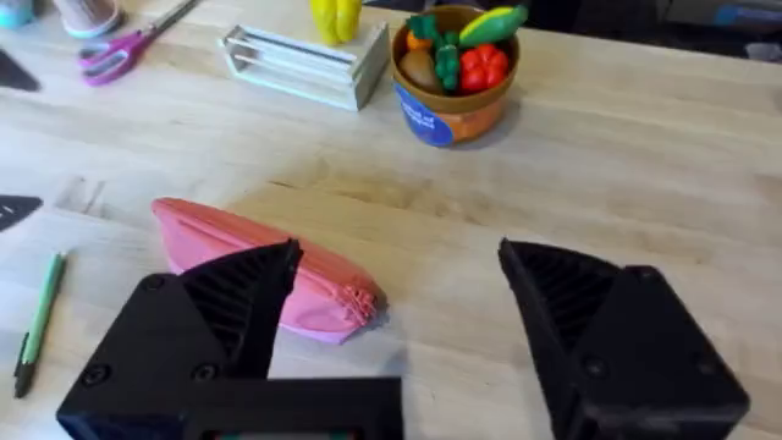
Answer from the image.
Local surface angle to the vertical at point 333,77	15°
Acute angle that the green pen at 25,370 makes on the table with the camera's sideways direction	85°
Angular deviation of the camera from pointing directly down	27°
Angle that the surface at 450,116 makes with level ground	84°
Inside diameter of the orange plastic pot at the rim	12.5 cm
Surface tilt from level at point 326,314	72°
